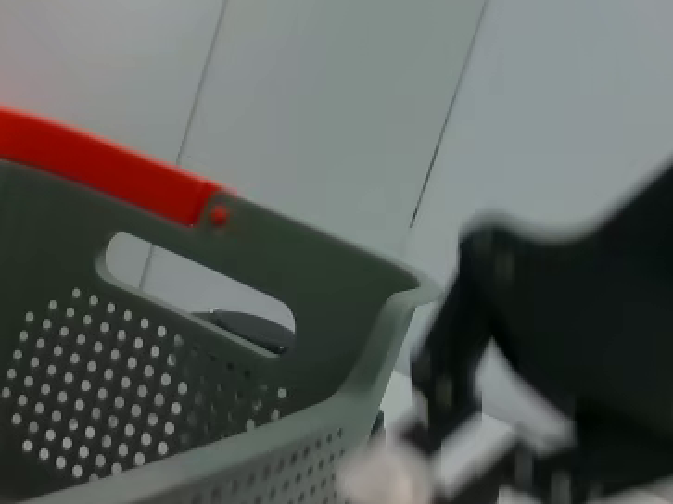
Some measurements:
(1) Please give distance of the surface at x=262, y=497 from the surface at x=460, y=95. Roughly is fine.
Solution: 0.71 metres
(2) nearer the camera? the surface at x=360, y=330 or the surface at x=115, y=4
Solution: The surface at x=360, y=330
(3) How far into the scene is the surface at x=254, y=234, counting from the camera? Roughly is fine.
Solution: 0.51 metres
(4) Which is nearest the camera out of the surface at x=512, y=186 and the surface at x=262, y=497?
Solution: The surface at x=262, y=497
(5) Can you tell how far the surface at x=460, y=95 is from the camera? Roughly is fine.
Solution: 1.03 metres
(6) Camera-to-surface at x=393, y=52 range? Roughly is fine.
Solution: 0.95 metres
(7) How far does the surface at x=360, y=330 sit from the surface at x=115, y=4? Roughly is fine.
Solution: 0.26 metres
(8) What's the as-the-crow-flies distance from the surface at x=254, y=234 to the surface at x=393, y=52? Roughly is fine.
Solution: 0.47 metres
